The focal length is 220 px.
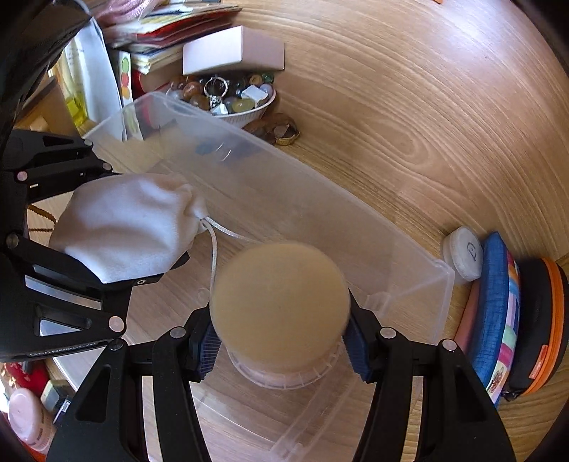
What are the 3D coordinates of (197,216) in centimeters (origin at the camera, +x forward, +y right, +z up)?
(11.2, -4.5, 1.1)

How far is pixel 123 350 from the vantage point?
5.7 cm

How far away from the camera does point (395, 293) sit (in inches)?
5.61

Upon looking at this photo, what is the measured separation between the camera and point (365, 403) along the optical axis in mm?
127

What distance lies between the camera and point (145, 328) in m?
0.126

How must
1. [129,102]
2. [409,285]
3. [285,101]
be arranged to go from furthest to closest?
1. [285,101]
2. [129,102]
3. [409,285]

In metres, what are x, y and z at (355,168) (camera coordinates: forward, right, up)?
(0.234, 0.085, 0.078)

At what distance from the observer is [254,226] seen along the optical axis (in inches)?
6.97

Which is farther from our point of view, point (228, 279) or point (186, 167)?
point (186, 167)

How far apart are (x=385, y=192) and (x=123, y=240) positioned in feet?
0.811

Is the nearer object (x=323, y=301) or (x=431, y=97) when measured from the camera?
(x=323, y=301)

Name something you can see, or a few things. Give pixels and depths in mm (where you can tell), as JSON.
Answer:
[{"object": "white puck", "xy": [462, 254], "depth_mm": 180}, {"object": "clear bin", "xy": [320, 209]}, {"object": "round beige-topped jar", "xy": [281, 302], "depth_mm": 81}]

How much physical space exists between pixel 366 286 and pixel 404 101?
170mm

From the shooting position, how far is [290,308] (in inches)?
3.15

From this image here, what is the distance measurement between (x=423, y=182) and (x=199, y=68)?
252 mm

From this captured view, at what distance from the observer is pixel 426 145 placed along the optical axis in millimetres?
169

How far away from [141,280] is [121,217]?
0.032 m

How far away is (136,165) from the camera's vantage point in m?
0.182
